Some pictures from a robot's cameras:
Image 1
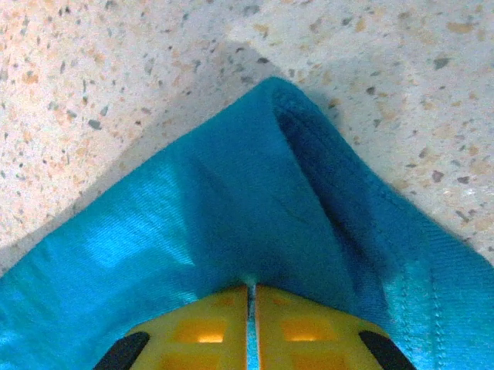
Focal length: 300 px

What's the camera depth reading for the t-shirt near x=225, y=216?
Approximately 8.7 centimetres.

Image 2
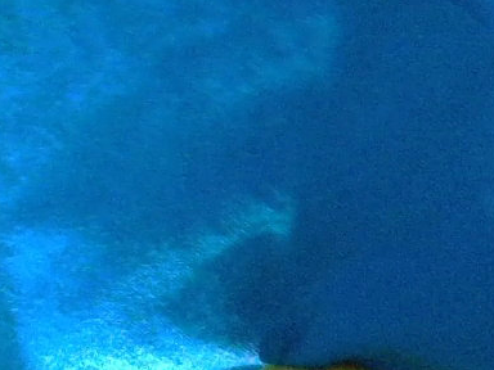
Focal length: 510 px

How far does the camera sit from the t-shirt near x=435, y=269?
Approximately 8.0 centimetres.

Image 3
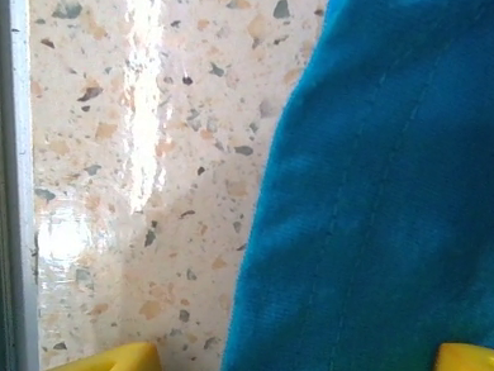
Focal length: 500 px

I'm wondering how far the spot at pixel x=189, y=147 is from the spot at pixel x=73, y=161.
Approximately 2.1 centimetres.

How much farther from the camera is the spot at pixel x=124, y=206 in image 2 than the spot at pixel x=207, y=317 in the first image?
2.2 centimetres.

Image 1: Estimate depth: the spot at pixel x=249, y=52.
Approximately 7.9 centimetres.

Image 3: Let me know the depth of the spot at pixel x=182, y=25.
Approximately 8.2 centimetres.

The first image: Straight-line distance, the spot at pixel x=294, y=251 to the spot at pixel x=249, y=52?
Approximately 5.5 centimetres.

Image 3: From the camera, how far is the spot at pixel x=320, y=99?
Approximately 7.4 centimetres.

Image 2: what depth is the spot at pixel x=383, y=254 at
Approximately 8.2 centimetres.

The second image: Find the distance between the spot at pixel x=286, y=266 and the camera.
Approximately 8.9 centimetres.

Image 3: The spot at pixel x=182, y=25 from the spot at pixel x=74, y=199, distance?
Approximately 3.7 centimetres.

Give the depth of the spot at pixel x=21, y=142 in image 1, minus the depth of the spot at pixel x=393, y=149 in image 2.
3.0 centimetres.

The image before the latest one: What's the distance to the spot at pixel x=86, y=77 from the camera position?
Approximately 8.9 centimetres.

